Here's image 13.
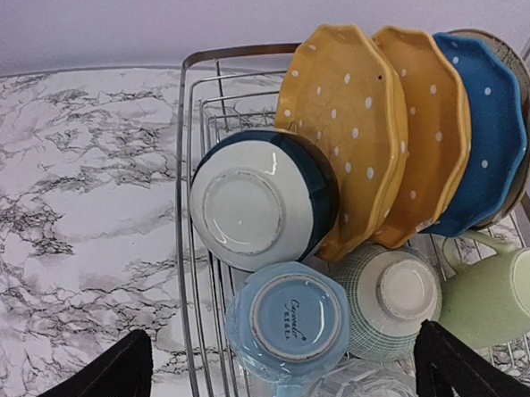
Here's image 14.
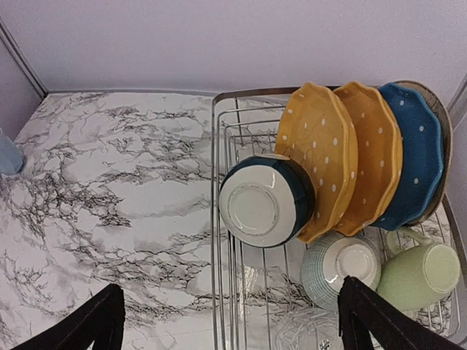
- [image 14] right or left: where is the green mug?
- Right.
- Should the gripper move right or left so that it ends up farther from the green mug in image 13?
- Left.
